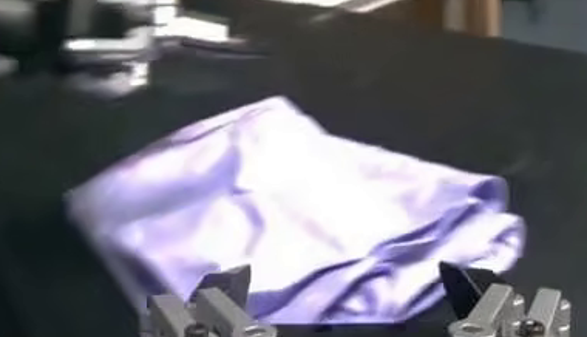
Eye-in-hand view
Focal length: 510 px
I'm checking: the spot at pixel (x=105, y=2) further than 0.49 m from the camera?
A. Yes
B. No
B
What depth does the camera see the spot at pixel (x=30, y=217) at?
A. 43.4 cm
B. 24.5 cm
A
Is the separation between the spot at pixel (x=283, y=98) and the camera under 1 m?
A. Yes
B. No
A
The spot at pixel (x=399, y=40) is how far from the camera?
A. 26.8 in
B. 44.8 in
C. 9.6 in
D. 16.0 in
A
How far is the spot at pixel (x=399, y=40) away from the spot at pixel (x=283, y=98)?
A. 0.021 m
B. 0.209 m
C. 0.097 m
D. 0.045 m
B
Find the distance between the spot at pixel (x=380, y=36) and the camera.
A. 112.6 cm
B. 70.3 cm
B
